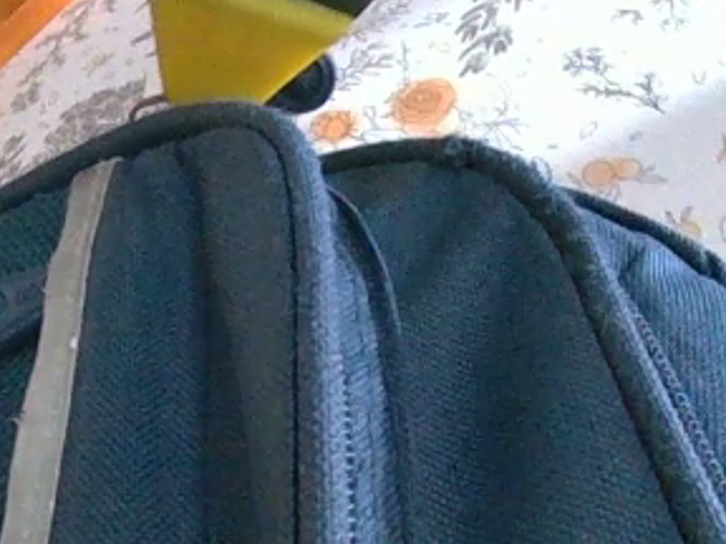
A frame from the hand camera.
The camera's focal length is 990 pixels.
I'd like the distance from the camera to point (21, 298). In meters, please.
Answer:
0.167 meters
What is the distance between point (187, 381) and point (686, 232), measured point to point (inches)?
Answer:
9.2 inches
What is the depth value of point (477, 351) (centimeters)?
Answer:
14.8 centimeters
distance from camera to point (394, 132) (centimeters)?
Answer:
40.9 centimeters
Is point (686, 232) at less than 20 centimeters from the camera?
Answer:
No
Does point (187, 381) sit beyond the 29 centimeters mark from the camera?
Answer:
No
